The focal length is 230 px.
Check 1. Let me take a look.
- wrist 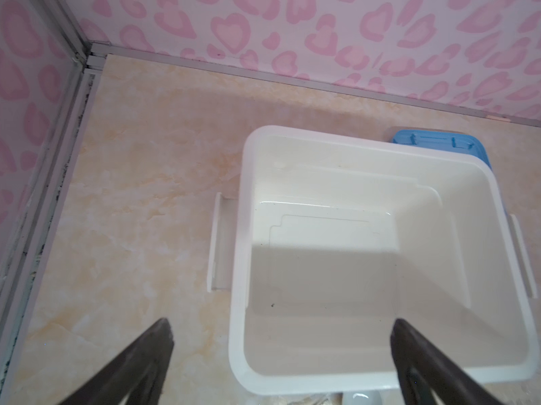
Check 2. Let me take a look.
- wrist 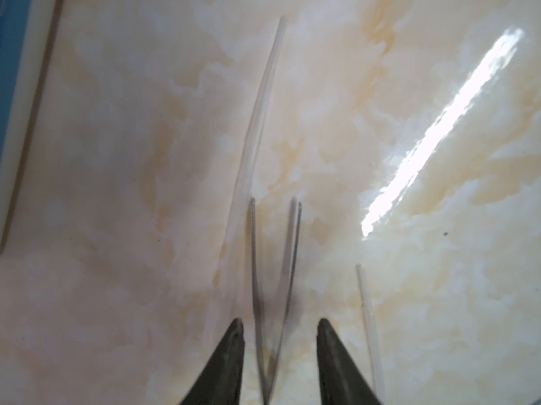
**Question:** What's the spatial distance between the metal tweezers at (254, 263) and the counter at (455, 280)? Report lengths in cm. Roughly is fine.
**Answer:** around 9 cm

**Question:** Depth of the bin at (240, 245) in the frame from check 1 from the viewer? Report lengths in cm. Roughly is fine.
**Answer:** around 21 cm

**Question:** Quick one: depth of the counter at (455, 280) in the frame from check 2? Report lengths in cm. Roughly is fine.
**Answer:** around 10 cm

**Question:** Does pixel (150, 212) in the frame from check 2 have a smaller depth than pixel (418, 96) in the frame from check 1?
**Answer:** yes

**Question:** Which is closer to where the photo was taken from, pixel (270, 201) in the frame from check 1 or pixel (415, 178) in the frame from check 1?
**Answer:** pixel (415, 178) in the frame from check 1

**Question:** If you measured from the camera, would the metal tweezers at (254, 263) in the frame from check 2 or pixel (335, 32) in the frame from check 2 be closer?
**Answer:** pixel (335, 32) in the frame from check 2

